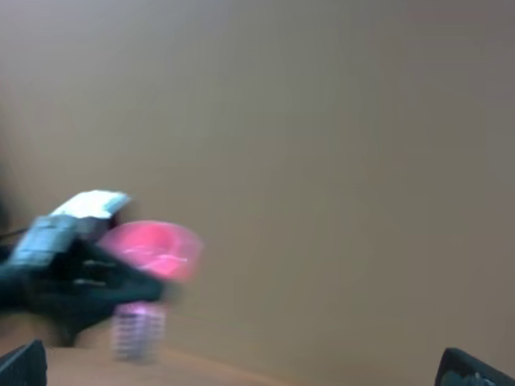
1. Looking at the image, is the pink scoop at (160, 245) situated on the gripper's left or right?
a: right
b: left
b: left
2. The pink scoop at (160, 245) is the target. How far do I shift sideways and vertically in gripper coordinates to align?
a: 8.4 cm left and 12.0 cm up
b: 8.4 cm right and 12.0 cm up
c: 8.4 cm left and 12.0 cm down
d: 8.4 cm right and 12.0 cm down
c: 8.4 cm left and 12.0 cm down
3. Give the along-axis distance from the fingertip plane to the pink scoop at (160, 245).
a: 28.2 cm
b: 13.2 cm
a: 28.2 cm
